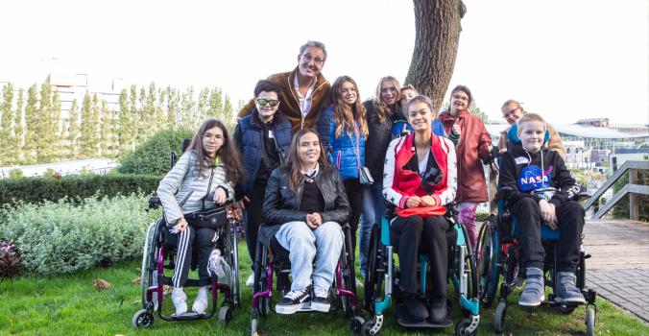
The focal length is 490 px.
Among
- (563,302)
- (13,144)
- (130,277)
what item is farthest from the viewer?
(13,144)

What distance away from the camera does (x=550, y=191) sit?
322 centimetres

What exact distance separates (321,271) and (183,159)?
4.13ft

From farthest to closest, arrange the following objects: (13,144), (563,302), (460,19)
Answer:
(13,144)
(460,19)
(563,302)

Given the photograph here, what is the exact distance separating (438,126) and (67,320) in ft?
9.71

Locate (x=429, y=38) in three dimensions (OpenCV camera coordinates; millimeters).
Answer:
(1217, -1495, 5617)

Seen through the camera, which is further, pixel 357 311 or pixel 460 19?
pixel 460 19

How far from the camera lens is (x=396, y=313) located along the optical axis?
3.04 metres

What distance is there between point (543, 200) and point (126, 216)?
4190 mm

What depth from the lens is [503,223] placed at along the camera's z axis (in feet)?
10.5

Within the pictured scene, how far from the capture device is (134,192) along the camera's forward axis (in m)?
7.45

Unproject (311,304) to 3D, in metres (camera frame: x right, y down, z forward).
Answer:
(-0.08, 0.80, 2.84)

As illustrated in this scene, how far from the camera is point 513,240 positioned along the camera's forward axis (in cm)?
311

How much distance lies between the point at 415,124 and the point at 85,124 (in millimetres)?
31300

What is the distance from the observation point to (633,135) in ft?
148

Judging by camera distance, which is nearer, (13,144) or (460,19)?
(460,19)

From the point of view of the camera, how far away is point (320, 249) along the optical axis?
3010mm

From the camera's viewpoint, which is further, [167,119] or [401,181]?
[167,119]

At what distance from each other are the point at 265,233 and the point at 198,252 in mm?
497

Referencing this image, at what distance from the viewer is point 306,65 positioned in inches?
146

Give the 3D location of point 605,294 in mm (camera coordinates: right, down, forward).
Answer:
(2202, 990, 3805)

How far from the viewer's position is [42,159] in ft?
91.7

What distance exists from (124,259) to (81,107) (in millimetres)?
29939
